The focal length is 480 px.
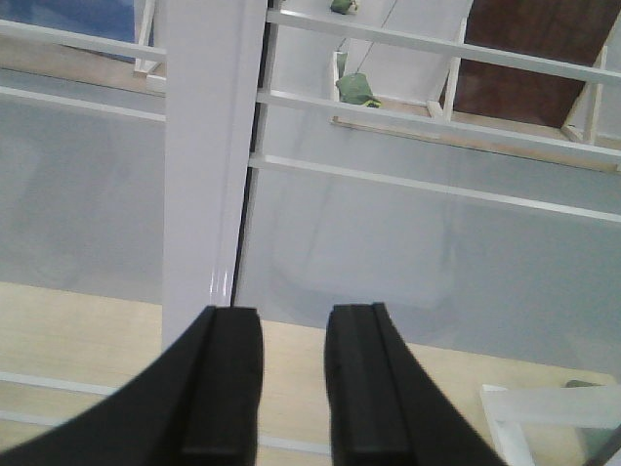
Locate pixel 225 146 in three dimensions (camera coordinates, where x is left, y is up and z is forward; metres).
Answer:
(0.079, 0.080, 0.441)

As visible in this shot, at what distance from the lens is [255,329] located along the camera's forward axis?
104 mm

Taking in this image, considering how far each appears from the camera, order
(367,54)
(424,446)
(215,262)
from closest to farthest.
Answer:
(424,446), (367,54), (215,262)

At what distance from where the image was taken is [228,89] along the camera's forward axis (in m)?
0.410

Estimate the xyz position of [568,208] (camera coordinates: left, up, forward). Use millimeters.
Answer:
(-250, 24, 477)

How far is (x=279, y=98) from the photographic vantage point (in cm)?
41.7

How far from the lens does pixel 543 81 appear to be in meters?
0.404

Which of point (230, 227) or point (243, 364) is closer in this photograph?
point (243, 364)

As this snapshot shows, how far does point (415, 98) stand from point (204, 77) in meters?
0.181

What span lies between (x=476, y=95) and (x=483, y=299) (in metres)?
0.264

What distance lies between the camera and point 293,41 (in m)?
0.390

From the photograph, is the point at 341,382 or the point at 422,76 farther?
the point at 422,76

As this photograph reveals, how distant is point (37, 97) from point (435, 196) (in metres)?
0.403

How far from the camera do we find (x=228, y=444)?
0.074 metres

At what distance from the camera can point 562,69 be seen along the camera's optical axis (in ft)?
1.359

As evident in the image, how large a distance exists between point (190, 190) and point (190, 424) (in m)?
0.412

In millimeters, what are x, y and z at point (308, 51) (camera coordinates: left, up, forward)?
(2, 150, 393)

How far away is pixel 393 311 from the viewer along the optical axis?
1.948ft

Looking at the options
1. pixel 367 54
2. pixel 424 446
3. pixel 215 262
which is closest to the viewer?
pixel 424 446

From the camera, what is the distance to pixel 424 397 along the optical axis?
0.083 m

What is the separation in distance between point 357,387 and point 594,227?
19.35 inches

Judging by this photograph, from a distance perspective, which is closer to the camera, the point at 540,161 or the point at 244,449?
the point at 244,449

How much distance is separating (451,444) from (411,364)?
0.075 ft
